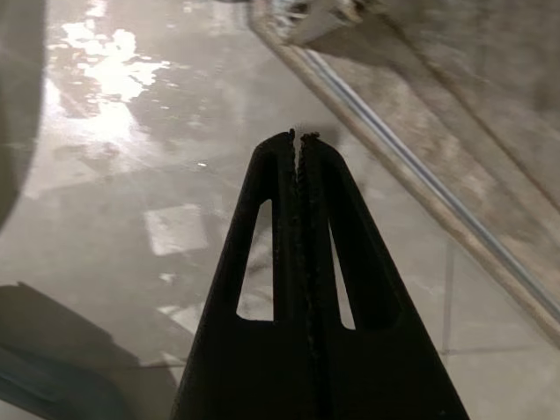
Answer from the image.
The direct distance between the surface at <491, 6> and the wet floor tiles @ <112, 128> works out to 48cm.
The direct distance between the surface at <132, 84> and the surface at <268, 47> works out to 17cm.
The direct distance between the surface at <476, 102> and the surface at <493, 146> works out to 6cm.
The direct distance between the surface at <471, 162> and the surface at <101, 357> works out to 52cm.
Measured from the camera, the surface at <268, 47> is 67cm away.
From where the picture was taken, the wet floor tiles @ <112, 128> is about 66cm away.
The surface at <476, 102> appears at a camera distance of 70cm.
The surface at <101, 357> lies at roughly 71cm from the camera.
